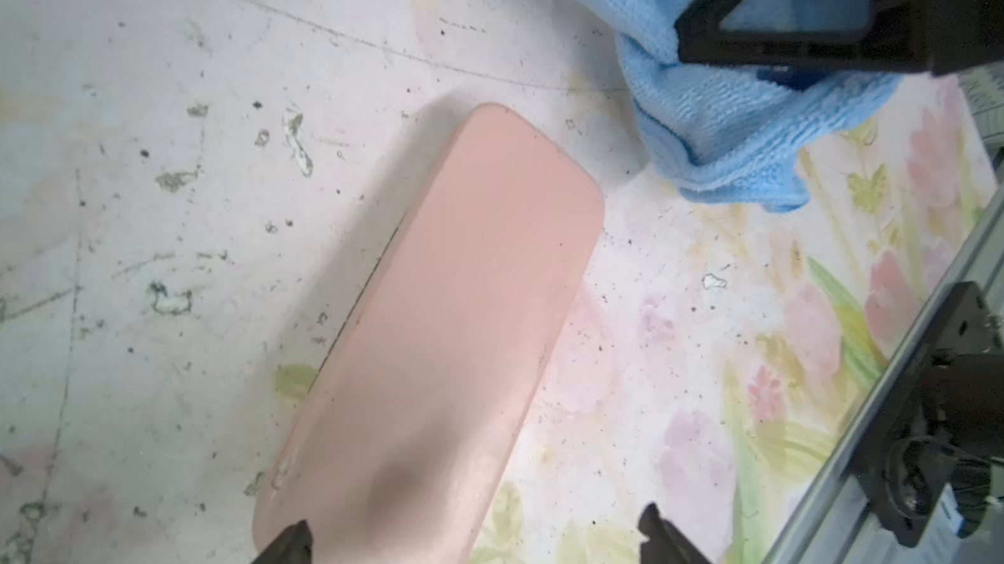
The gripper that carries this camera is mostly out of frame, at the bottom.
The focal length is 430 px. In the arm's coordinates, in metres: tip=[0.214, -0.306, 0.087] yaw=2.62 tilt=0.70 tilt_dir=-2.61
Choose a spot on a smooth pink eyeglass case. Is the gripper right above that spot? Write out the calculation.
Smooth pink eyeglass case: pixel (392, 461)
Going straight down, the gripper lands at: (424, 493)
Offset right in the picture ≈ -0.011 m
Offset up in the picture ≈ 0.011 m
Picture right, in the arm's axes = (cos(yaw), sin(yaw)) = (cos(2.62), sin(2.62)) = (-0.867, 0.498)
Picture up, in the arm's axes = (-sin(yaw), cos(yaw)) = (-0.498, -0.867)
Move = offset right × picture right + offset up × picture up = -0.011 × (-0.867, 0.498) + 0.011 × (-0.498, -0.867) = (0.004, -0.015) m
Target = tip + move = (0.214, -0.306) + (0.004, -0.015) = (0.218, -0.321) m
Distance to move = √(0.004² + (-0.015)²) = 0.016 m
Lined up (within 0.02 m)? 0.016 < 0.02, so yes
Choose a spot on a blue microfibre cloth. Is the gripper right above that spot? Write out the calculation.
Blue microfibre cloth: pixel (728, 124)
Going straight down, the gripper lands at: (424, 493)
Offset right in the picture ≈ 0.098 m
Offset up in the picture ≈ 0.119 m
Picture right, in the arm's axes = (cos(yaw), sin(yaw)) = (cos(2.62), sin(2.62)) = (-0.867, 0.498)
Picture up, in the arm's axes = (-sin(yaw), cos(yaw)) = (-0.498, -0.867)
Move = offset right × picture right + offset up × picture up = 0.098 × (-0.867, 0.498) + 0.119 × (-0.498, -0.867) = (-0.144, -0.054) m
Target = tip + move = (0.214, -0.306) + (-0.144, -0.054) = (0.070, -0.360) m
Distance to move = √((-0.144)² + (-0.054)²) = 0.154 m
Lined up (within 0.02 m)? 0.154 ≥ 0.02, so no
